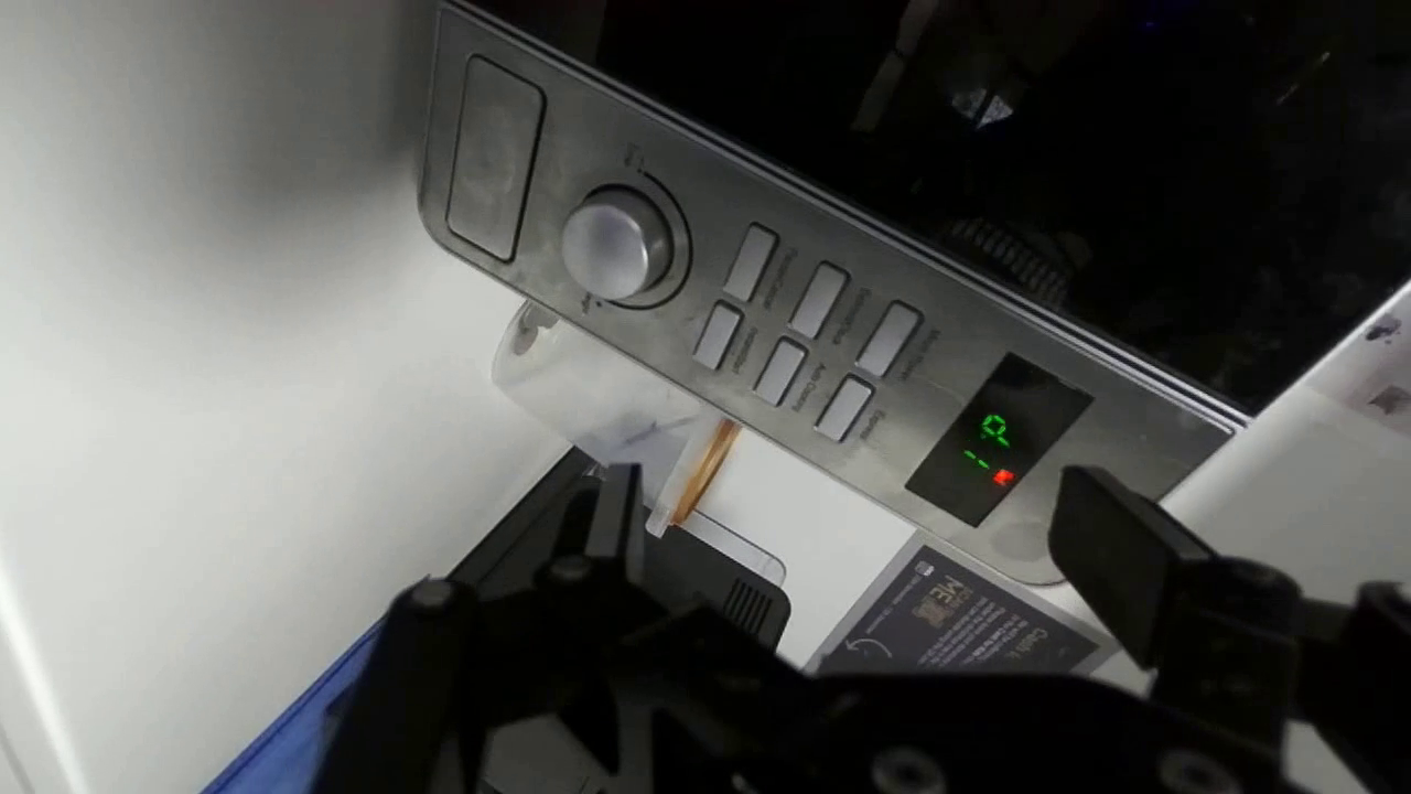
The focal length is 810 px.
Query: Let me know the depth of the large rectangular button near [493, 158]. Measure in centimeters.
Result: 24.4 cm
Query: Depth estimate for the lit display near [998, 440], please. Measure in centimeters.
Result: 21.9 cm
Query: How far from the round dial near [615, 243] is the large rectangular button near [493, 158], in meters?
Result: 0.051 m
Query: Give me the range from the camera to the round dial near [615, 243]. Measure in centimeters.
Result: 22.8 cm
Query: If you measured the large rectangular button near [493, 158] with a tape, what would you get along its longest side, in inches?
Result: 2.3 in
